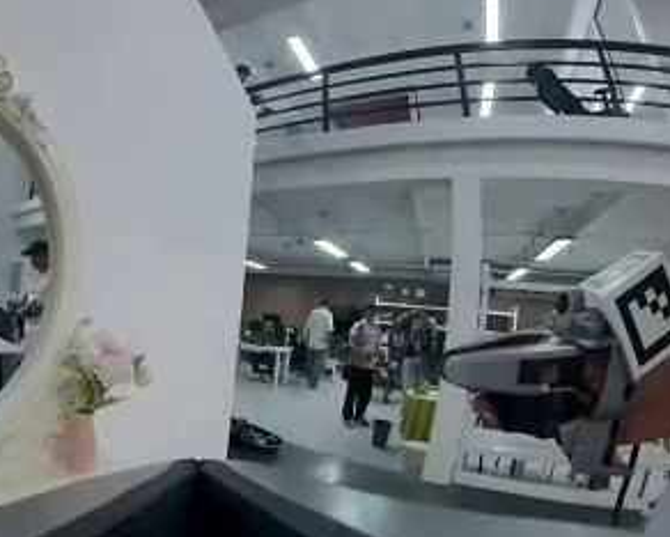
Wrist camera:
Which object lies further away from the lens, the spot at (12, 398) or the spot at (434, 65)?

The spot at (434, 65)

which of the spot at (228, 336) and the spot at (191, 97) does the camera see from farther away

The spot at (228, 336)

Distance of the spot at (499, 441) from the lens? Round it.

3.0 m

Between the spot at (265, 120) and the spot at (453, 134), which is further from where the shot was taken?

The spot at (265, 120)

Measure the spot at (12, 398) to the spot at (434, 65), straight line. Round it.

3.8 m

